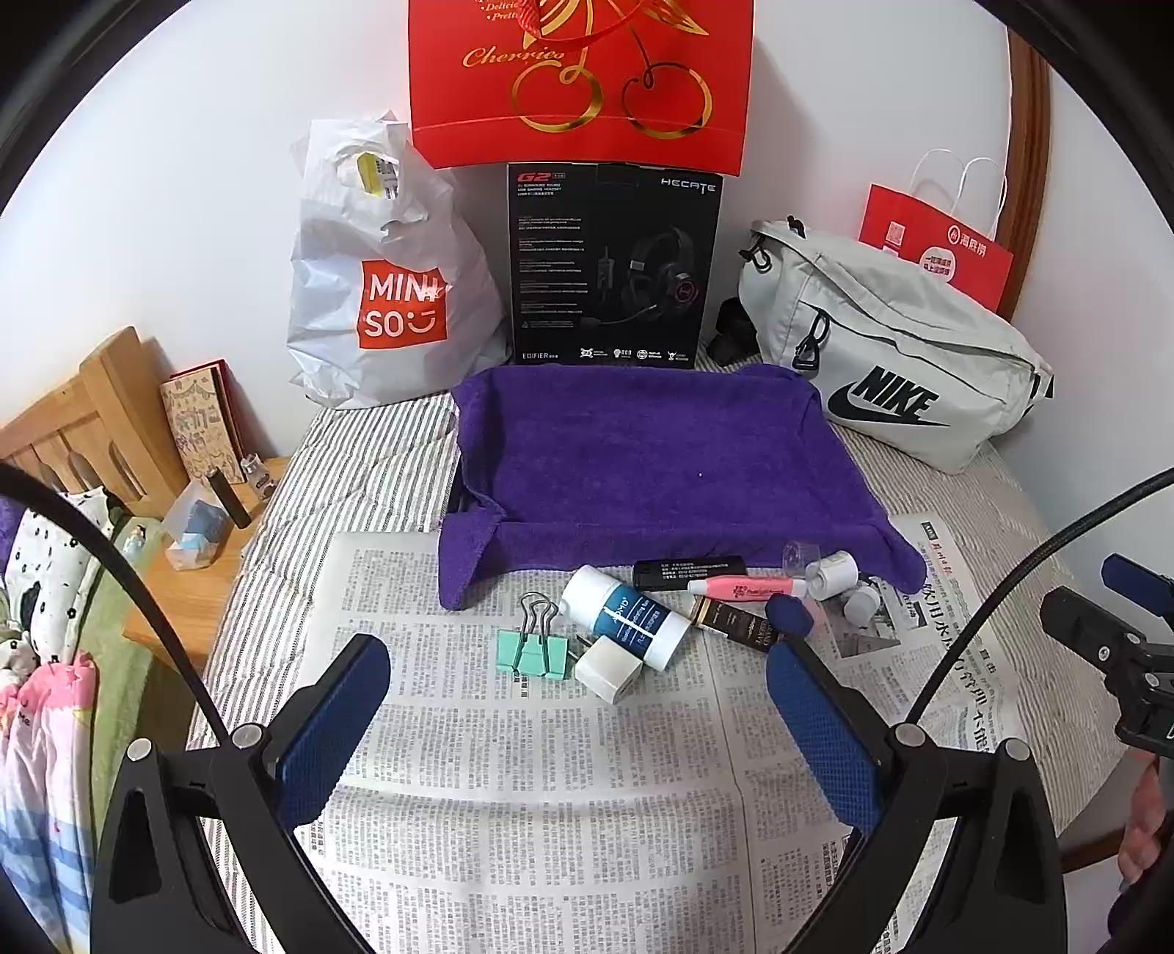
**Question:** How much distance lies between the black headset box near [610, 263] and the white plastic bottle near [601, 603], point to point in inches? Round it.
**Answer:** around 13 in

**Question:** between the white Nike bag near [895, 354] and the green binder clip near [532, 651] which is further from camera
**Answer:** the white Nike bag

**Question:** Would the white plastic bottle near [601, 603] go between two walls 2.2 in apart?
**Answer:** yes

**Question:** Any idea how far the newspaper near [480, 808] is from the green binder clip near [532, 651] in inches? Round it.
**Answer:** around 4 in

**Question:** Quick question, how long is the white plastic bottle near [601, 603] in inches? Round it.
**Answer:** around 3 in

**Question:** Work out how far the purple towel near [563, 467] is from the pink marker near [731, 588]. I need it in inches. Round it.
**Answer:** around 7 in

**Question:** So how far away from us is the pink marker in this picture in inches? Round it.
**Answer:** around 11 in

